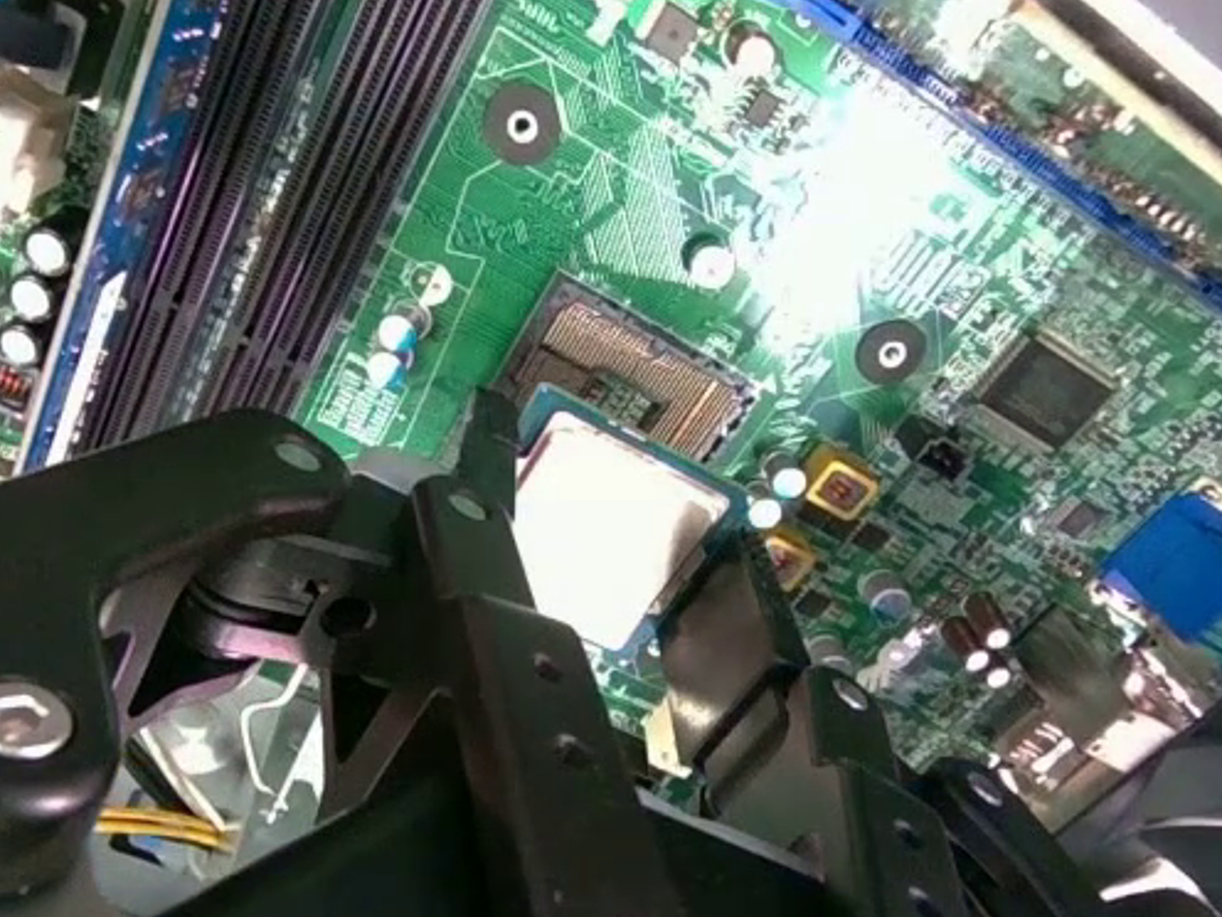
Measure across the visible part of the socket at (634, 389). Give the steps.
Physical size ≈ 4.2 cm
Opposite edges: (522, 325), (723, 440)
Size in the image = √((723 − 522)² + (440 − 325)²) = 232 px
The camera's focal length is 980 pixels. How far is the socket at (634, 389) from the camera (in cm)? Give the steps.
Depth = focal length × physical size / size in the image = 980 × 4.2 / 232 = 17.7 cm
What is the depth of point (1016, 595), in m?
0.20
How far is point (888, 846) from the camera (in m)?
0.09
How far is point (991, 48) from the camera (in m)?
0.10
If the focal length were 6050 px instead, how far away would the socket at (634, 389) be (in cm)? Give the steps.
Depth = focal length × physical size / size in the image = 6050 × 4.2 / 232 = 109.5 cm
